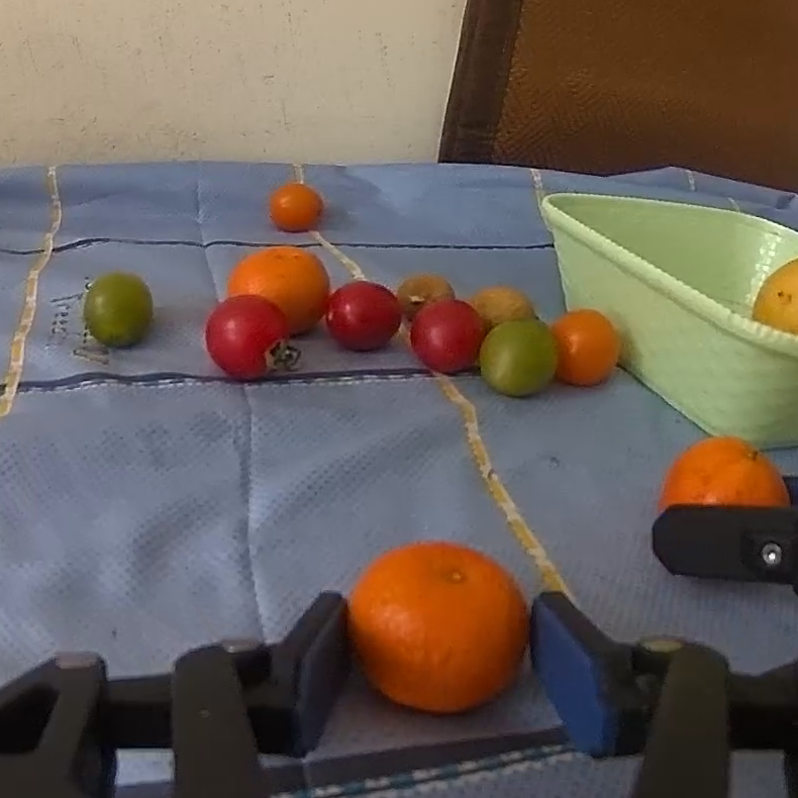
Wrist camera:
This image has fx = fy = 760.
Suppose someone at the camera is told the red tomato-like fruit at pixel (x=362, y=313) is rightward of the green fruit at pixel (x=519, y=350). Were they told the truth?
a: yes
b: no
b
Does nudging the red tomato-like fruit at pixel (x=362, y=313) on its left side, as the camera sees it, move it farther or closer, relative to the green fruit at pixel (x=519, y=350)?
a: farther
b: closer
b
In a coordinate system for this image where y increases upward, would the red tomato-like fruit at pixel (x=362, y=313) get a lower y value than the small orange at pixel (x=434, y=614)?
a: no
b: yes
a
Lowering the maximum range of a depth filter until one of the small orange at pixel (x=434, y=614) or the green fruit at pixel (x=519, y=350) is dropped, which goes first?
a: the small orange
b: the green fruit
b
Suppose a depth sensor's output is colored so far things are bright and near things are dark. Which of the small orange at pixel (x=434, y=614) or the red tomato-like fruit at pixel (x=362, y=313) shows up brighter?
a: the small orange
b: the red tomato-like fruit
b
